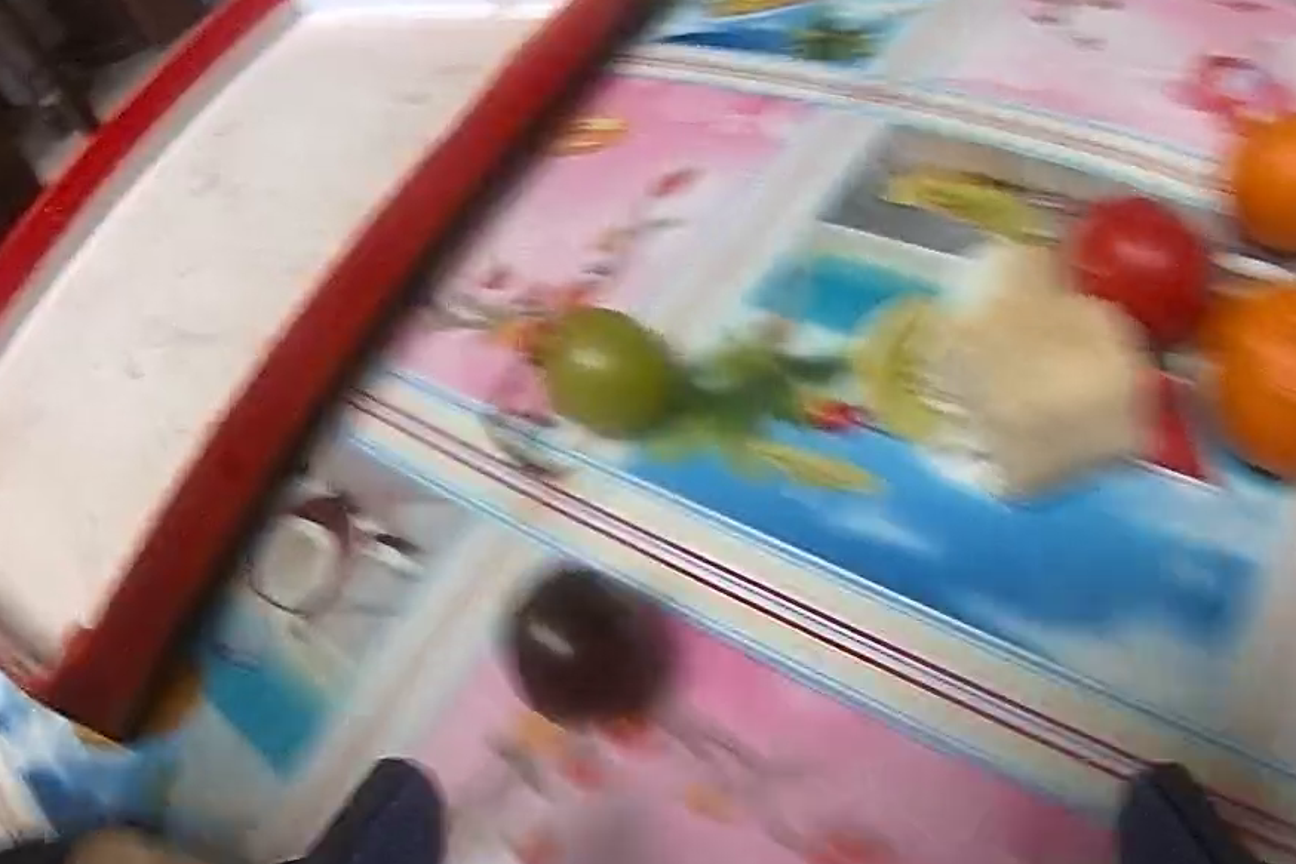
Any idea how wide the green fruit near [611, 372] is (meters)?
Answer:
About 0.028 meters.
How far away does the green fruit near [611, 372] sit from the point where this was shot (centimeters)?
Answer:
About 17.3 centimeters.
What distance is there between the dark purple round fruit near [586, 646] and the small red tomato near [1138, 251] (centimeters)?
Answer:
About 12.1 centimeters.
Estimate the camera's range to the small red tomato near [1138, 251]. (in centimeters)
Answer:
About 15.6 centimeters.
